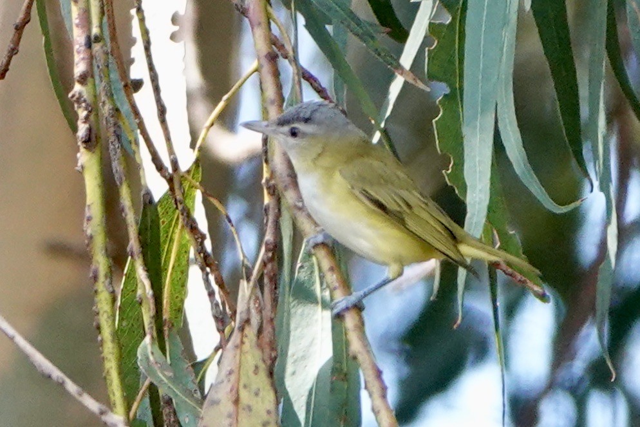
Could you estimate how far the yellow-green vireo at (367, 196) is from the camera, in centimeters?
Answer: Roughly 48.5 cm.
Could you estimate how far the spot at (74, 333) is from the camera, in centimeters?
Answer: Roughly 57.0 cm.
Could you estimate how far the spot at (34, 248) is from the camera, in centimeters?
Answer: Roughly 55.4 cm.
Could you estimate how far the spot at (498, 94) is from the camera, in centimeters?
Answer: Roughly 39.4 cm.
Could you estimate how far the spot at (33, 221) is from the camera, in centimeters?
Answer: Roughly 55.6 cm.
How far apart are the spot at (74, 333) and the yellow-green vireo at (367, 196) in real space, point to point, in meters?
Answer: Roughly 0.180 m.
